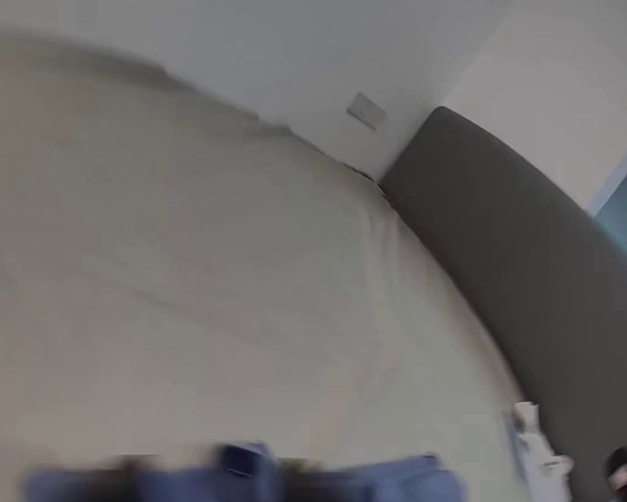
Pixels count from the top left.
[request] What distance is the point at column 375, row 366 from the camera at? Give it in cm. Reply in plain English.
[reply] The camera sees the point at column 375, row 366 at a depth of 45.3 centimetres.
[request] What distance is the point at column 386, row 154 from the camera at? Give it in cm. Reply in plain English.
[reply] The camera sees the point at column 386, row 154 at a depth of 156.7 centimetres.
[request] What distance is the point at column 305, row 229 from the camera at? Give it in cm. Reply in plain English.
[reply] The camera sees the point at column 305, row 229 at a depth of 66.1 centimetres.
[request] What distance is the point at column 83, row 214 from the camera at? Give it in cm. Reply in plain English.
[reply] The camera sees the point at column 83, row 214 at a depth of 31.6 centimetres.
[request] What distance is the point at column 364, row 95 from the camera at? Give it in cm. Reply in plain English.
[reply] The camera sees the point at column 364, row 95 at a depth of 136.1 centimetres.
